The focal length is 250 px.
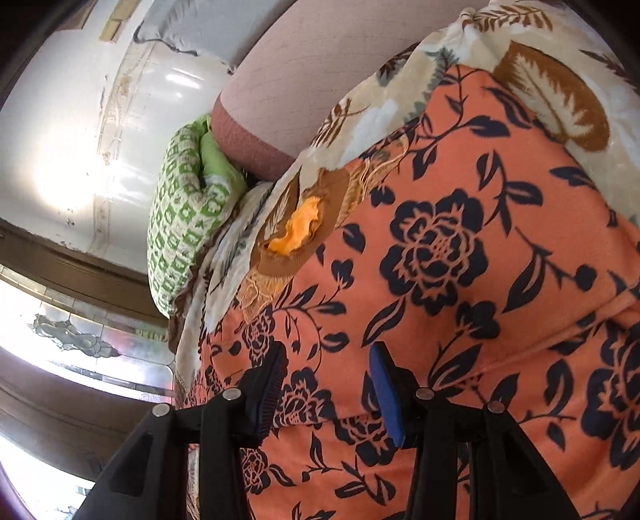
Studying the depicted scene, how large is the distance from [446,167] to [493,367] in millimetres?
115

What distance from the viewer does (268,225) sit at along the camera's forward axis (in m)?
0.368

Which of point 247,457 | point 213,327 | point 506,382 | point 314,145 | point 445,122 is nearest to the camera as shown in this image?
point 506,382

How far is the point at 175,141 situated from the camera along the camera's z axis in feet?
1.579

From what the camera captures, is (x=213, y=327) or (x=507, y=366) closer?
(x=507, y=366)

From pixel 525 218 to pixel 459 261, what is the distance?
44mm

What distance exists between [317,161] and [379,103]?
0.386 ft

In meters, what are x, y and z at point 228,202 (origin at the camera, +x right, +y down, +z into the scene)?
(-0.179, -0.148, 0.417)

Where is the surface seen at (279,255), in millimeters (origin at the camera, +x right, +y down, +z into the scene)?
(-52, -31, 283)

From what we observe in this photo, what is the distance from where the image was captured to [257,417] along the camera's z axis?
7.1cm

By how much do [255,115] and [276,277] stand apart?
1.034 feet

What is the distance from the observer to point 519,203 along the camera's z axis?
85mm

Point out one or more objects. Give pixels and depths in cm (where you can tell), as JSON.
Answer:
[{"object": "leaf blanket", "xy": [560, 96]}, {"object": "orange floral garment", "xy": [460, 260], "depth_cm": 11.5}]

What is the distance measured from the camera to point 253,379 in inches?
3.45

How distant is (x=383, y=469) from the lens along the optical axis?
4.45 inches

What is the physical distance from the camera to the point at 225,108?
37.2cm

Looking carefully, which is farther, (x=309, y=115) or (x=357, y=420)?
(x=309, y=115)

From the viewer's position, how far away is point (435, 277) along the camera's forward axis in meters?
0.125
